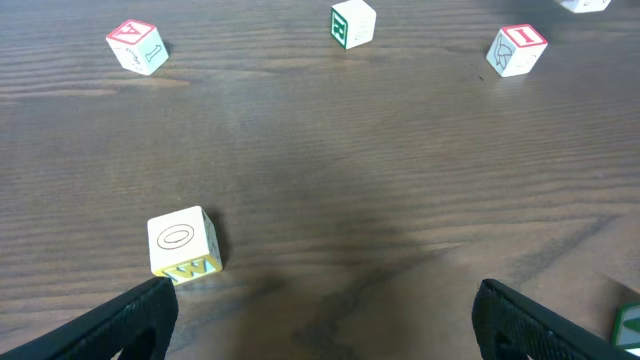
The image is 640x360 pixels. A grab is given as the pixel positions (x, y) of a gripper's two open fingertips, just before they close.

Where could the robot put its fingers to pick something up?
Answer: [[145, 265], [236, 238]]

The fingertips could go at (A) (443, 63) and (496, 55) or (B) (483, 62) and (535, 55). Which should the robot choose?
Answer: B

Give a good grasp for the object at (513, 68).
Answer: [[486, 38], [529, 83]]

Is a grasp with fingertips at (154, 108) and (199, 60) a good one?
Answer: No

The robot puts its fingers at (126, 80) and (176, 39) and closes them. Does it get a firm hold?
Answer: Yes

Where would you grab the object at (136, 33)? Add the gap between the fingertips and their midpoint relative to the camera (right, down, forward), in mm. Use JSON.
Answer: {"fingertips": [[112, 80], [168, 34]], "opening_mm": 71, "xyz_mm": [-160, -111, 286]}

